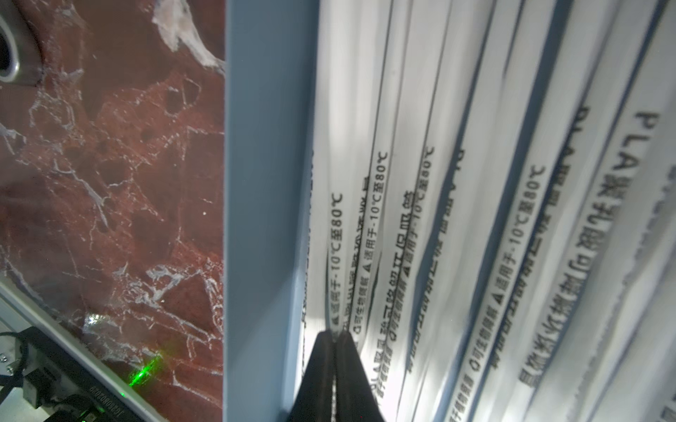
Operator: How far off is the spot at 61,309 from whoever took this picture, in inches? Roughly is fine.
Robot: Approximately 7 inches
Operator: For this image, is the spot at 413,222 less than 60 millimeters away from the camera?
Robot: No
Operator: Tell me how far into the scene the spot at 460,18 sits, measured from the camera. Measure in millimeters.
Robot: Approximately 73 millimeters
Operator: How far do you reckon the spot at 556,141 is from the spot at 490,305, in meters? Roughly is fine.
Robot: Approximately 0.06 meters
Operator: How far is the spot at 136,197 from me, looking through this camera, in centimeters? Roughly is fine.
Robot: Approximately 14 centimeters
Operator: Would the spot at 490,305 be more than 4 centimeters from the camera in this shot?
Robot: Yes
